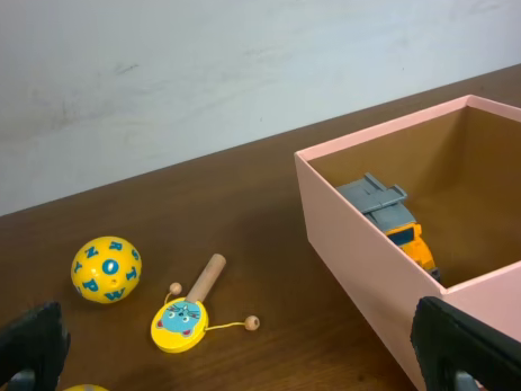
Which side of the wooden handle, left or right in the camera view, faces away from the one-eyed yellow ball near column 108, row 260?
right
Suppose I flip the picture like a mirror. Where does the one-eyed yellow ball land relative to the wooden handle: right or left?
right
